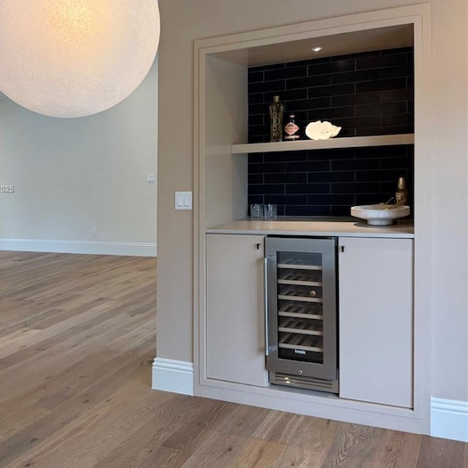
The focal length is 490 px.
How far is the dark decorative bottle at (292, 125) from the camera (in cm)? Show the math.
Edges: (292, 113), (292, 140)
Actual size: about 17.1 cm
Size in pixels = 140 - 113 = 27 px
Depth = focal length * actual size / size in pixels = 490 * 17.1 / 27 = 310.3 cm
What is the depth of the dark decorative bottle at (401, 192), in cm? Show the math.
Edges: (401, 176), (401, 205)
Actual size: about 17.1 cm
Size in pixels = 205 - 176 = 29 px
Depth = focal length * actual size / size in pixels = 490 * 17.1 / 29 = 288.9 cm
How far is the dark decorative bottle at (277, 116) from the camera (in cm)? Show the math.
Edges: (276, 95), (276, 142)
Actual size: about 30.8 cm
Size in pixels = 142 - 95 = 47 px
Depth = focal length * actual size / size in pixels = 490 * 30.8 / 47 = 321.1 cm
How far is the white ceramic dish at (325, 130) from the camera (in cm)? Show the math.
Edges: (305, 129), (341, 129)
Actual size: about 22.2 cm
Size in pixels = 341 - 305 = 36 px
Depth = focal length * actual size / size in pixels = 490 * 22.2 / 36 = 302.2 cm
